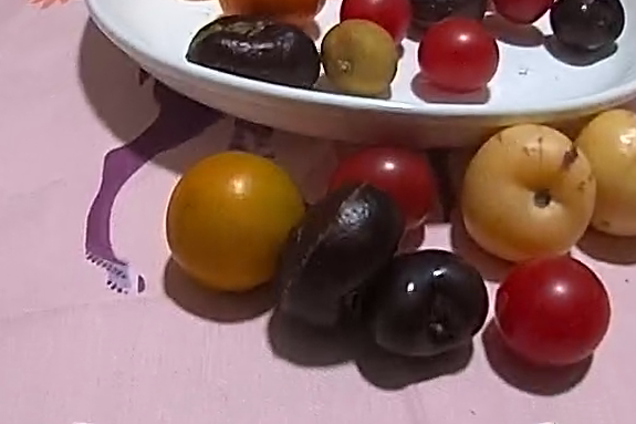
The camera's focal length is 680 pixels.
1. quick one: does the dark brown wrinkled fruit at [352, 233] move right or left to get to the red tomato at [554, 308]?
right
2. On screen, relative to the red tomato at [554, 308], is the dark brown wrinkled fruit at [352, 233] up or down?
up
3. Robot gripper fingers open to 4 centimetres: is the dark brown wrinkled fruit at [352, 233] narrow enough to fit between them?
yes
